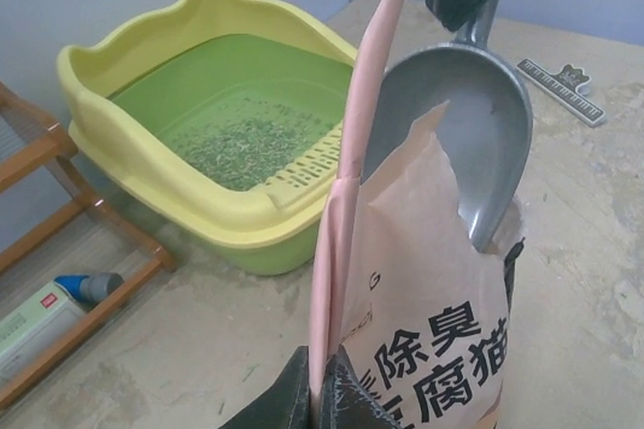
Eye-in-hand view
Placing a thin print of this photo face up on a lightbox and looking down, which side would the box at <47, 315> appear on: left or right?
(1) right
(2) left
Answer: 2
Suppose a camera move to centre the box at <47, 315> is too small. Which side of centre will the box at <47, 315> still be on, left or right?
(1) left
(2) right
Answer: 1
